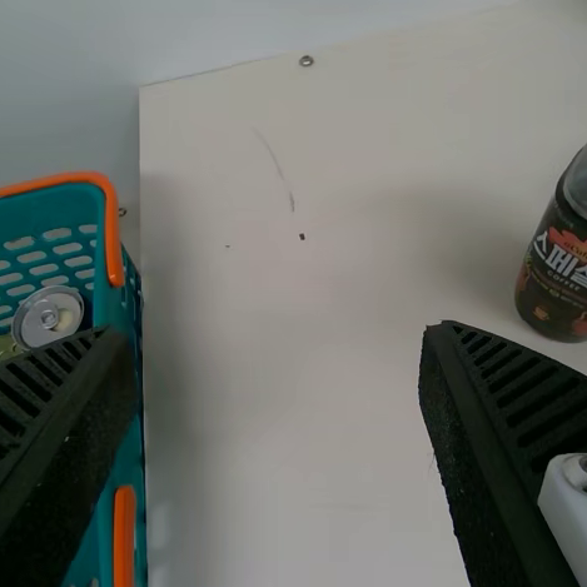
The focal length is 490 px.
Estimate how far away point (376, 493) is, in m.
0.29
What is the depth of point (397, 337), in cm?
33.2
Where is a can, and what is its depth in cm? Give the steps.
Pixel: (49, 316)
Edge pixels: (12, 329), (83, 300)
Apparent size = √((83 - 12)² + (329 - 300)²) = 77 px
True size ≈ 5.5 cm
Distance = focal length · true size / apparent size = 490 · 5.5 / 77 = 35.0 cm
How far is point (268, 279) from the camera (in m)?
0.36
